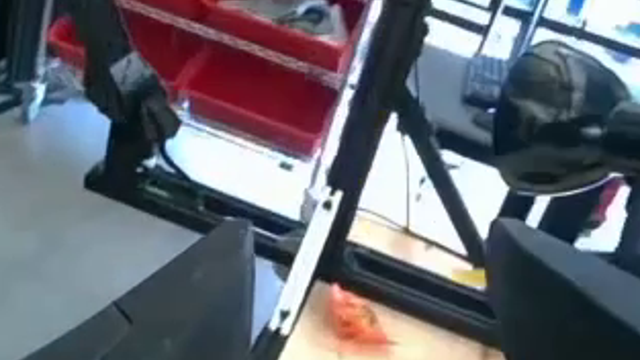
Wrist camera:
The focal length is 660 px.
Camera distance of the surface at x=238, y=162? Give it in metres. Return JSON.

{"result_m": 2.48}

Camera distance of the surface at x=217, y=344? Give it in metres. Return JSON.

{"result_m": 0.08}

Check whether the distance from the camera to the surface at x=62, y=160 exceeds 2 meters. Return JSON.

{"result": true}

camera to the surface at x=221, y=236 distance pls
Give it in metres. Return JSON.

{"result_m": 0.10}

Estimate depth: the surface at x=234, y=19. Give it in metres. Return JSON.

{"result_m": 2.31}

Would the surface at x=250, y=275 be farther from the viewpoint than the surface at x=309, y=117? Return JSON.

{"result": false}

how far apart the surface at x=238, y=162 and the surface at x=221, y=236
Give it in metres. Return JSON.

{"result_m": 2.40}

